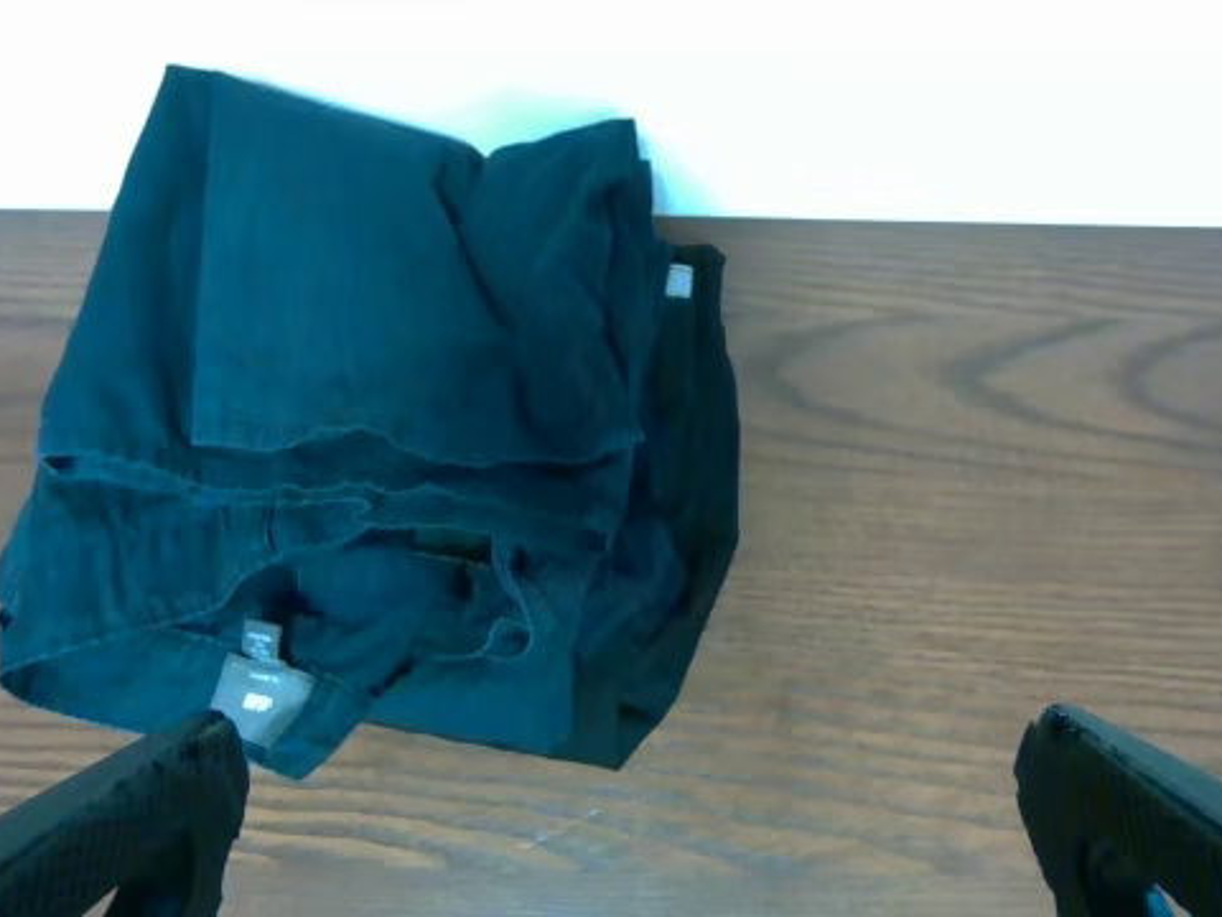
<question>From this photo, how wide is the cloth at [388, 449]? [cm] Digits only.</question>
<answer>29.7</answer>
